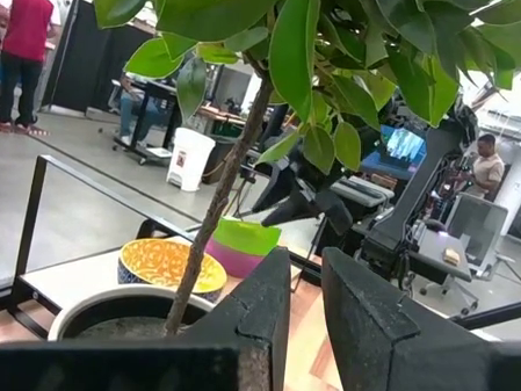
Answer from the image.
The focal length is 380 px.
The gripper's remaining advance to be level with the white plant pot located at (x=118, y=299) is 5.6 inches.
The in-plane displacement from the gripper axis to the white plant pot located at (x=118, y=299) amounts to 5.0 inches to the left and 4.5 inches down.
